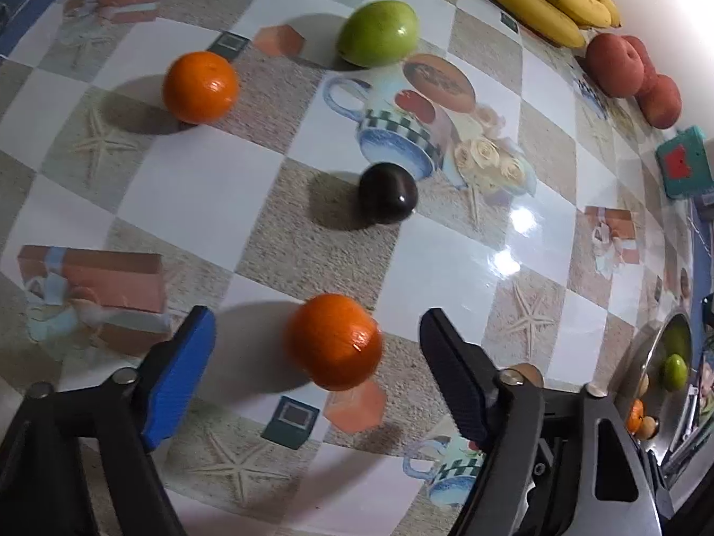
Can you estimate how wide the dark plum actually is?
about 2.9 cm

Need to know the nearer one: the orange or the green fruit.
the orange

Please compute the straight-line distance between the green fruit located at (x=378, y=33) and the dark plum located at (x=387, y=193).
about 8.8 cm

